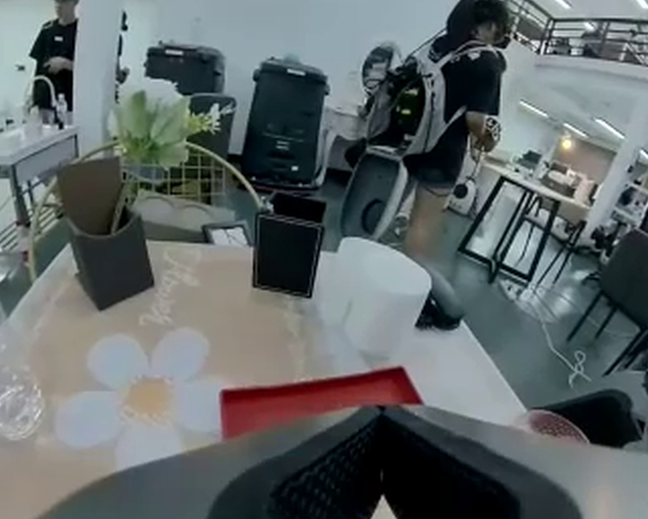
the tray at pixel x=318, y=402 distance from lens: 29 cm
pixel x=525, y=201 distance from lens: 202 cm
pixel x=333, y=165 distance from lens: 305 cm
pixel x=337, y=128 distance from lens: 284 cm
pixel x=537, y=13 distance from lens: 349 cm
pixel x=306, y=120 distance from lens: 239 cm
